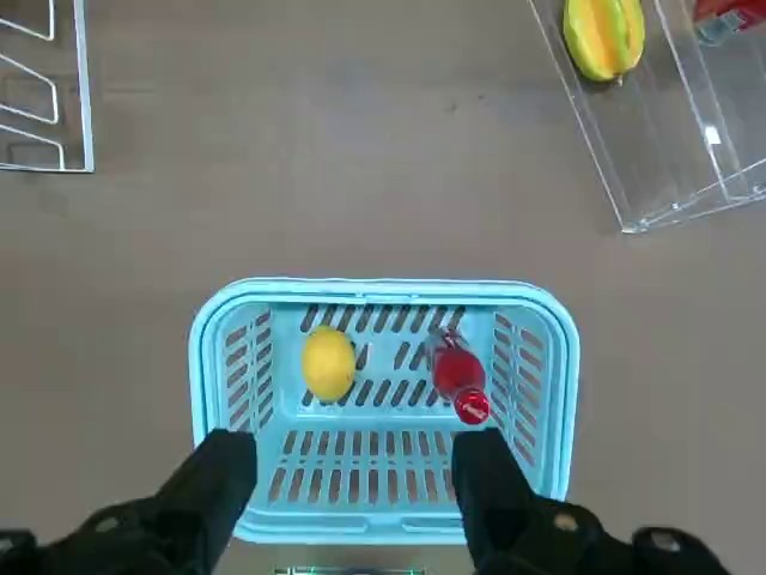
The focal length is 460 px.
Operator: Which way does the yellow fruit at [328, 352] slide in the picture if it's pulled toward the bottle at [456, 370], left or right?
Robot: right
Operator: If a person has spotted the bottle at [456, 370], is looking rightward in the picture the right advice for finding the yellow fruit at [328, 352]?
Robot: no
